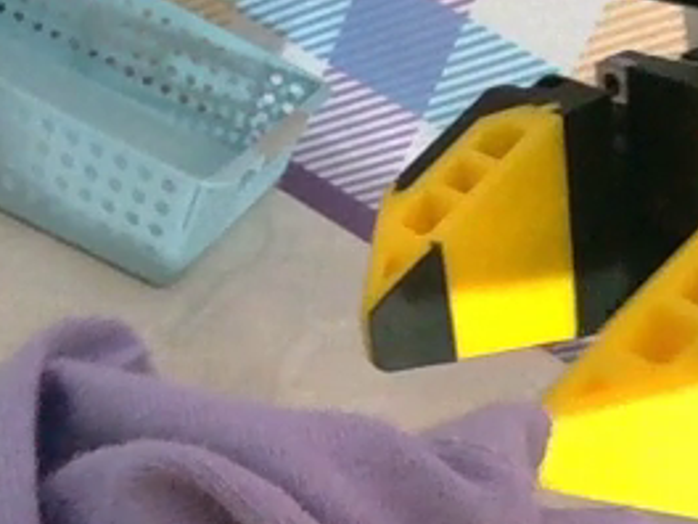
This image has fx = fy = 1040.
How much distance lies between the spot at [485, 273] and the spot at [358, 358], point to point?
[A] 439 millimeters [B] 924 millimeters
A
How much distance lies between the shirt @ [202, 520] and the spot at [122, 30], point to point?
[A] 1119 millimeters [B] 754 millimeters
B
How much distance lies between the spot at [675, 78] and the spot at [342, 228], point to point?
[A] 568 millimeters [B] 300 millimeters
A
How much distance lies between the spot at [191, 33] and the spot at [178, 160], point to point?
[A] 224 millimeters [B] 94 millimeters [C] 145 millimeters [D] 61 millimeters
B
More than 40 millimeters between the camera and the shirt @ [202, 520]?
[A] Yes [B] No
A
